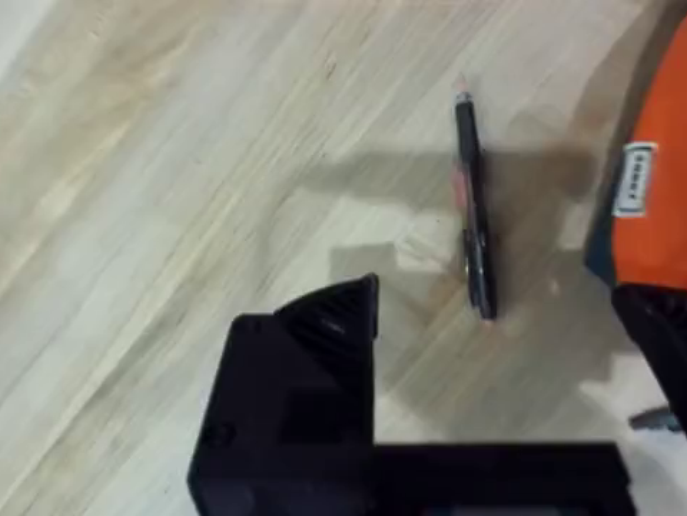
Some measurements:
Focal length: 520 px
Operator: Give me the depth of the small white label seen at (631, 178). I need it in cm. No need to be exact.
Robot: 26 centimetres
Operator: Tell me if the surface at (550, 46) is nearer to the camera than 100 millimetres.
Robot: No
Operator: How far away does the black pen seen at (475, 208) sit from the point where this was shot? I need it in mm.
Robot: 304 millimetres
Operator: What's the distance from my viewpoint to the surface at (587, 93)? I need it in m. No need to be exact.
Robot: 0.30 metres
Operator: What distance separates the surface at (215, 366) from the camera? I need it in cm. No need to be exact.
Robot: 35 centimetres
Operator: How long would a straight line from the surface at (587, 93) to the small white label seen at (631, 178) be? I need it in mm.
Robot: 69 millimetres
